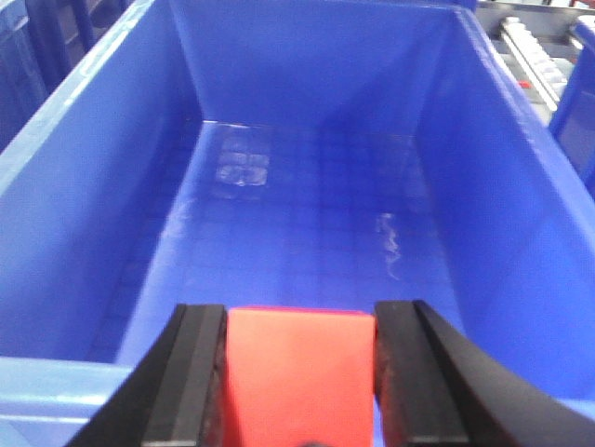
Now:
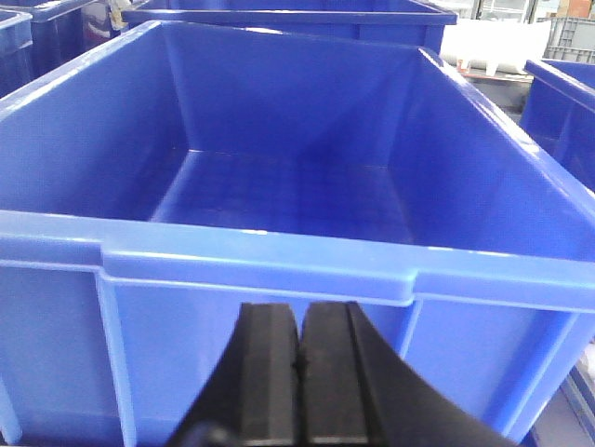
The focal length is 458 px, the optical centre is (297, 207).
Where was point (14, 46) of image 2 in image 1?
[8, 29]
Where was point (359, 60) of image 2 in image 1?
[386, 23]
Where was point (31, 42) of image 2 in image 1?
[26, 19]
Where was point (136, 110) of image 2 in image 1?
[145, 101]
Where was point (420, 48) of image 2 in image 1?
[455, 10]
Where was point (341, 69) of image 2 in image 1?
[366, 34]
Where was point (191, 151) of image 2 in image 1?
[205, 122]
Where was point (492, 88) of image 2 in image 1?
[534, 15]
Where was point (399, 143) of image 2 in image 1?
[427, 116]
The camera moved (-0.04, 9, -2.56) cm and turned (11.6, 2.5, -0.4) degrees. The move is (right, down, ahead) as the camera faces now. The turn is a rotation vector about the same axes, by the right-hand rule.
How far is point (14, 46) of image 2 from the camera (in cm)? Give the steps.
In image 1: (8, 29)
Lens distortion: small
Without the rotation = (8, 29) rotated by (-11.6, -2.5, 0.4) degrees = (-2, 124)
Shift in y = 124 - 46 = 78 px
Pixels from centre = 124 - 207 = -83 px
Depth = (focal length * move down - pixels from centre * move ahead) / shift = (458 * 9 - (-83) * (-2.56)) / 78 = (4122 - 212.48) / 78 = 3909.52 / 78 = 50.1 cm
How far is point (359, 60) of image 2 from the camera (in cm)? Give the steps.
In image 1: (386, 23)
Lens distortion: small
Without the rotation = (386, 23) rotated by (-11.6, -2.5, 0.4) degrees = (362, 125)
Shift in y = 125 - 60 = 65 px
Pixels from centre = 125 - 207 = -82 px
Depth = (focal length * move down - pixels from centre * move ahead) / shift = (458 * 9 - (-82) * (-2.56)) / 65 = (4122 - 209.92) / 65 = 3912.08 / 65 = 60.2 cm
